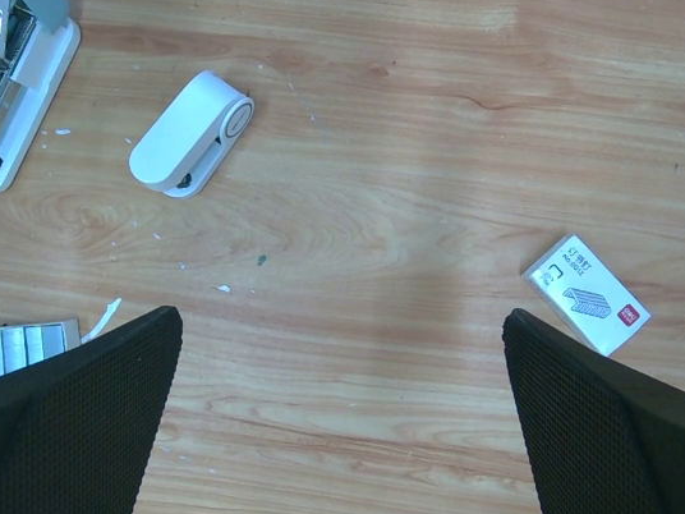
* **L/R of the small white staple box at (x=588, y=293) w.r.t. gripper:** right
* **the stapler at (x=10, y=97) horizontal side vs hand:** left
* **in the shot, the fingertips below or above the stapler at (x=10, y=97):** below
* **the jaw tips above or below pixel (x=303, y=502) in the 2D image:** above
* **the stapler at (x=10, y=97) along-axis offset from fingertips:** 0.158 m
